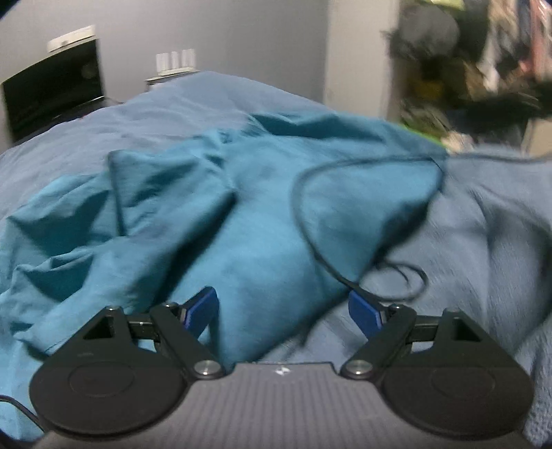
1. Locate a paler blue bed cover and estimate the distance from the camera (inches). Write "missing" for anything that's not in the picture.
<166, 111>, 24.4 inches
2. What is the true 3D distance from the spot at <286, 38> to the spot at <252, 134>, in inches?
90.4 inches.
